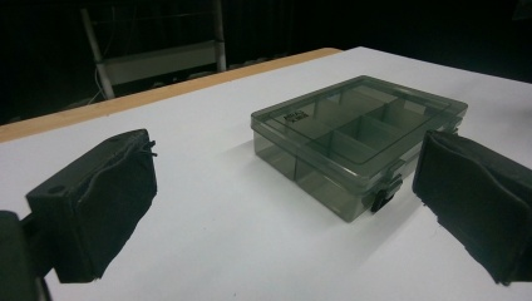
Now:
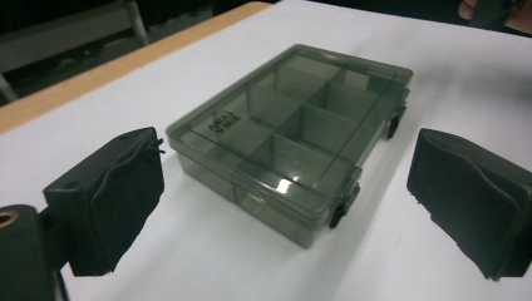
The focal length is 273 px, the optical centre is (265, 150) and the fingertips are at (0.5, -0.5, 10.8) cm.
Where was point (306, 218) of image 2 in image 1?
[353, 184]
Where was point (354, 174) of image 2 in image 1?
[397, 164]
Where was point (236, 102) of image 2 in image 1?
[306, 107]
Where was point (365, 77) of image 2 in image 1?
[422, 106]
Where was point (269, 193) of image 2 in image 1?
[325, 162]
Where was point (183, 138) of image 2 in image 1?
[263, 122]
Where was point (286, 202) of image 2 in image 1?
[338, 170]
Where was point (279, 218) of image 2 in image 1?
[330, 194]
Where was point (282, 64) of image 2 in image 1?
[349, 88]
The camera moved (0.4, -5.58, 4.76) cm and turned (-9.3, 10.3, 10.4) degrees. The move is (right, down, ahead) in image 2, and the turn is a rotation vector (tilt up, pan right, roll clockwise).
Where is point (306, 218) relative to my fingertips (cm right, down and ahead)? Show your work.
In image 1: (353, 184)
Lens distortion: small
Corrected for the turn = (353, 184) rotated by (9.3, -10.3, -10.4) degrees = (302, 128)
Shift in y = 128 - 218 = -90 px
Pixels from centre = 128 - 150 = -22 px
Depth = (focal length * move down - pixels from centre * move ahead) / shift = (273 * (-5.58) - (-22) * 4.76) / (-90) = (-1523.34 - (-104.72)) / (-90) = -1418.62 / (-90) = 15.8 cm
Right of the camera = (x - centre x) * depth / focal length = (306 - 265) * 15.8 / 273 = 2.4 cm
Down from the camera = (y - centre y) * depth / focal length = (218 - 150) * 15.8 / 273 = 3.9 cm
Offset = (right, down, depth) - fingertips = (2.4, 3.9, 15.8) - (0.5, -0.5, 10.8) = (1.9, 4.4, 5.0) cm
Is that point where the fingertips would close? no
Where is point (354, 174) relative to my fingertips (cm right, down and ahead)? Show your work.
In image 1: (397, 164)
Lens distortion: small
Corrected for the turn = (397, 164) rotated by (9.3, -10.3, -10.4) degrees = (338, 102)
Shift in y = 102 - 174 = -72 px
Pixels from centre = 102 - 150 = -48 px
Depth = (focal length * move down - pixels from centre * move ahead) / shift = (273 * (-5.58) - (-48) * 4.76) / (-72) = (-1523.34 - (-228.48)) / (-72) = -1294.86 / (-72) = 18.0 cm
Right of the camera = (x - centre x) * depth / focal length = (354 - 265) * 18.0 / 273 = 5.9 cm
Down from the camera = (y - centre y) * depth / focal length = (174 - 150) * 18.0 / 273 = 1.6 cm
Offset = (right, down, depth) - fingertips = (5.9, 1.6, 18.0) - (0.5, -0.5, 10.8) = (5.4, 2.1, 7.2) cm
Is that point where the fingertips would close? no
